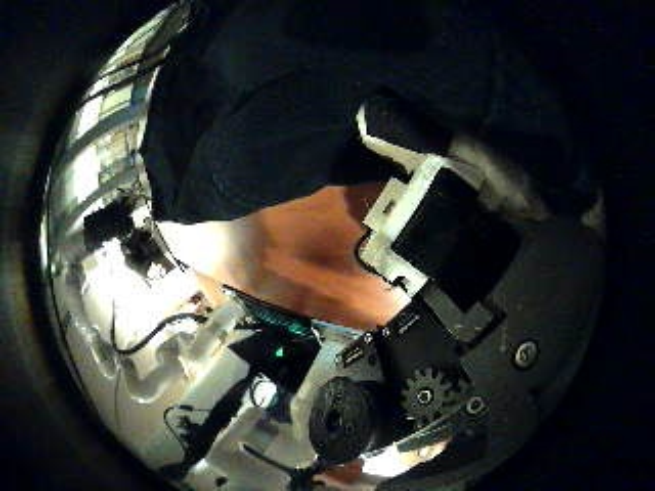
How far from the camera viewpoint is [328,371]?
26.1 centimetres

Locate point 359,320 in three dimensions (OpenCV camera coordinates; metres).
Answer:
(0.045, 0.096, 0.174)

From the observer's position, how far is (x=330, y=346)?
0.309m

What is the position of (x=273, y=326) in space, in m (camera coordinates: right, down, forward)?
(-0.187, 0.323, 0.528)

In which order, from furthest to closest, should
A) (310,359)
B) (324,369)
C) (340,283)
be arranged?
1. (310,359)
2. (324,369)
3. (340,283)

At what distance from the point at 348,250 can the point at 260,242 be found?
0.108 meters

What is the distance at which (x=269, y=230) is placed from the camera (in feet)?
0.515

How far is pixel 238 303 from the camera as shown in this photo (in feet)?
1.745

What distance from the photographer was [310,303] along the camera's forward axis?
0.663 ft

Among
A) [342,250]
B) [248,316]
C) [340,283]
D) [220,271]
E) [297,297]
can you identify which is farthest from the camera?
[248,316]

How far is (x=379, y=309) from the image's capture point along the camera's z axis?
0.485 feet

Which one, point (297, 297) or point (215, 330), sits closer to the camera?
point (297, 297)

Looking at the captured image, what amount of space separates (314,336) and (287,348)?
0.642 ft

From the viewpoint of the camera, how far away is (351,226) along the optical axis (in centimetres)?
11.3

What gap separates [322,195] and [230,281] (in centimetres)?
32.1

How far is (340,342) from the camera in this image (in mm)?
309

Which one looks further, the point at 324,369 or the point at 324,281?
the point at 324,369

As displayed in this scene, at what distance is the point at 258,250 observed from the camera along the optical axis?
0.615 feet

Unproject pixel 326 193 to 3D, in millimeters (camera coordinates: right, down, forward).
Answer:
(3, -35, 108)

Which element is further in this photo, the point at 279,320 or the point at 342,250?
the point at 279,320

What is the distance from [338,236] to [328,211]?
0.022m

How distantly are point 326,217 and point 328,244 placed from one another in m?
0.025

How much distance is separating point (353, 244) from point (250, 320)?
2.193ft
